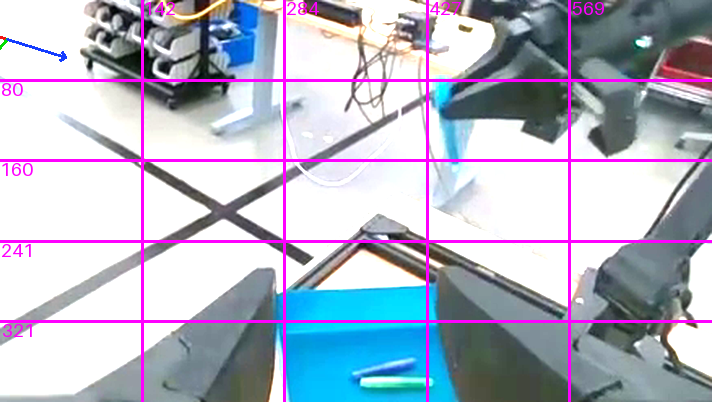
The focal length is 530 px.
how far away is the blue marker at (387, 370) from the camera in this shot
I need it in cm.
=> 64 centimeters
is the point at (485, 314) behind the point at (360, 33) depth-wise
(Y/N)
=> N
